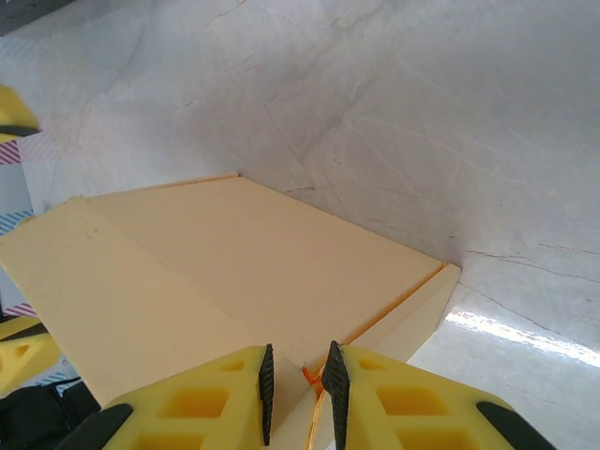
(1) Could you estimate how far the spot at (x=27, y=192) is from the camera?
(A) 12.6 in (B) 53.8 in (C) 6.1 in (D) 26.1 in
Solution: D
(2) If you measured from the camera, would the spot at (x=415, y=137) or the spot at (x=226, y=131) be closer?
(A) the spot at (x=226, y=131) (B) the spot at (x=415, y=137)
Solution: B
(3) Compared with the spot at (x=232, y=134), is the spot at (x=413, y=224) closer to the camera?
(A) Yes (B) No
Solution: A
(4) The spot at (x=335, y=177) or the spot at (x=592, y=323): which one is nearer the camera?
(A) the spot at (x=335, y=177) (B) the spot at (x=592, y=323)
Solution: B
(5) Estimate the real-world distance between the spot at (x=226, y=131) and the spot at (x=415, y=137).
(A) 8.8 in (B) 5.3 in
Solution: B
